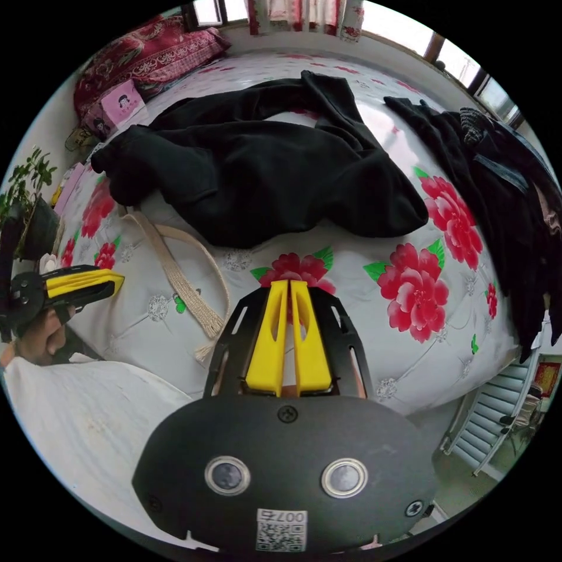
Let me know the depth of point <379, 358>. Maybe 171 mm.
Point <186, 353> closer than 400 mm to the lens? Yes
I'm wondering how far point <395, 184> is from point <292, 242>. Straight line: 165 mm.
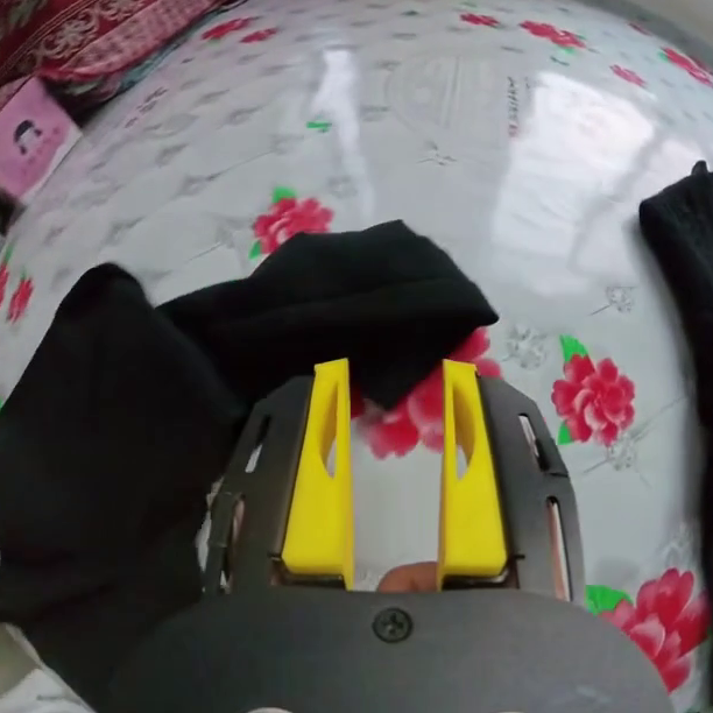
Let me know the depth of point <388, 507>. Maybe 245 mm.
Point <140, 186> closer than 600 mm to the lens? Yes
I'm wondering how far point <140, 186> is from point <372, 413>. Straight line: 485 mm.
